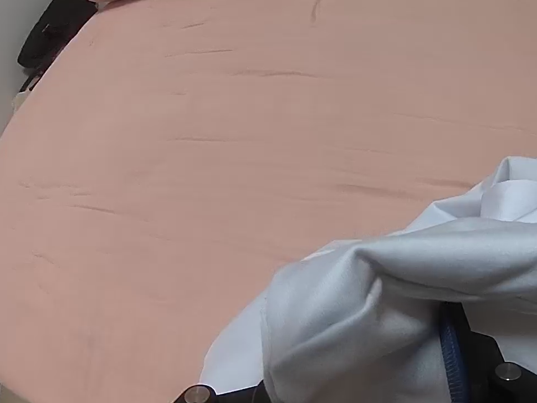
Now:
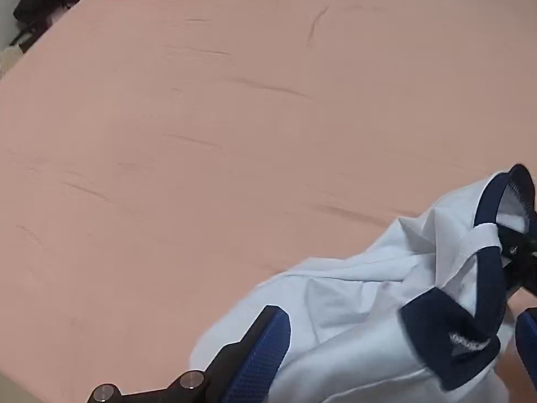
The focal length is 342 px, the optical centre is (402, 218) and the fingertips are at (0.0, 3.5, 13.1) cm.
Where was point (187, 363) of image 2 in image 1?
[202, 368]
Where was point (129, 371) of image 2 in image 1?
[148, 382]
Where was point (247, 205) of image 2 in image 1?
[260, 193]
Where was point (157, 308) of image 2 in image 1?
[171, 313]
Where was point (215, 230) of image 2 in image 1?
[228, 223]
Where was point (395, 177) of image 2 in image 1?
[420, 144]
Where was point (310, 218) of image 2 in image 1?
[328, 198]
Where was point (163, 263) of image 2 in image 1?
[175, 265]
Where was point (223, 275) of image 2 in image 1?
[238, 269]
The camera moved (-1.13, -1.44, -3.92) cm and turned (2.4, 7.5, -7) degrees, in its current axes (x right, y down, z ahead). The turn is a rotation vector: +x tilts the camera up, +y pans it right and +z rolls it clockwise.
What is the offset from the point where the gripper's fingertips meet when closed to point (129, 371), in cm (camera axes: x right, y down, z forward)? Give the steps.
Match in image 1: (148, 382)
Lens distortion: large, but it mostly cancels out here
Without the rotation = (148, 382) rotated by (-2.4, -7.5, 7) degrees = (41, 382)
Parallax in x = 41 - 129 = -88 px
Pixels from centre = 41 - 402 = -361 px
Depth = (focal length × move right - pixels from centre × move ahead) / parallax = (342 × (-1.13) - (-361) × (-3.92)) / (-88) = (-386.46 - 1415.12) / (-88) = -1801.58 / (-88) = 20.5 cm
Right of the camera ≈ -24.0 cm
Down from the camera ≈ 13.4 cm
Offset = (right, down, depth) - fingertips = (-24.0, 13.4, 20.5) - (0.0, 3.5, 13.1) = (-24.0, 9.9, 7.4) cm
Would the fingertips close on that exact spot? no
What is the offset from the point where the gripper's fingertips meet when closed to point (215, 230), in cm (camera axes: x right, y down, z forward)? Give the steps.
Match in image 1: (228, 223)
Lens distortion: too large to triangulate
Estimated depth ≈ 29.1 cm
Right of the camera ≈ -17.8 cm
Down from the camera ≈ 1.2 cm
Offset = (right, down, depth) - fingertips = (-17.8, 1.2, 29.1) - (0.0, 3.5, 13.1) = (-17.8, -2.3, 16.0) cm
Would the fingertips close on that exact spot? no
